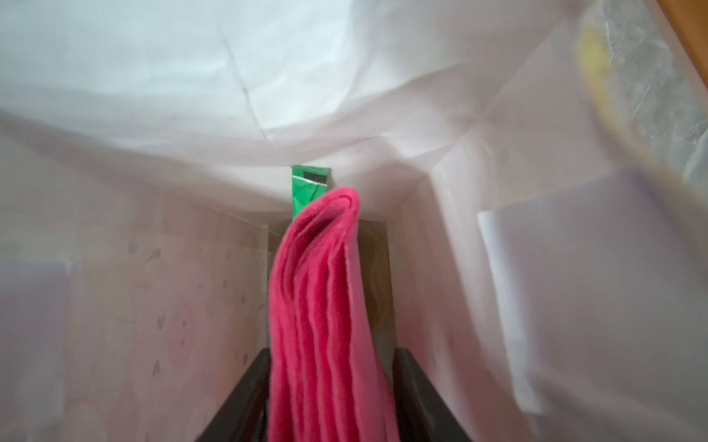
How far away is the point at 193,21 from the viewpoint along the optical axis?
4.0cm

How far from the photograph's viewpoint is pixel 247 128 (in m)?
0.07

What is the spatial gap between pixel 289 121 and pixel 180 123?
2.5cm

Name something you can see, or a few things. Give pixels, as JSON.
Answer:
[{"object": "green sachet", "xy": [307, 185]}, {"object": "folded pink napkin", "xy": [319, 307]}]

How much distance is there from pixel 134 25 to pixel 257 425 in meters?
0.09

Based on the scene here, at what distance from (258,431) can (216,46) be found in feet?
0.28

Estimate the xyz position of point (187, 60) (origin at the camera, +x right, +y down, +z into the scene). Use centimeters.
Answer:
(-3.0, -2.7, 4.5)

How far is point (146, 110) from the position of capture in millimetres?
54

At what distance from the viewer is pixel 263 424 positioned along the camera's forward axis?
0.07 meters

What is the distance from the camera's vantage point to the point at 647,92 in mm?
336

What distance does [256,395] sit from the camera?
73mm

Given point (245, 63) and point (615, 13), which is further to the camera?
point (615, 13)

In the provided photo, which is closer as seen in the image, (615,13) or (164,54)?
(164,54)

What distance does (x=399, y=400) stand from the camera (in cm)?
8.4

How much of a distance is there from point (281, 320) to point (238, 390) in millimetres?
25

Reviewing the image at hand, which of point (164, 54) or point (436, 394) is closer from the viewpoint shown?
point (164, 54)

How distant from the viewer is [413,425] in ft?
0.24

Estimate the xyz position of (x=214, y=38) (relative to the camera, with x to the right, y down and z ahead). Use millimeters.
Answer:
(-23, -29, 43)
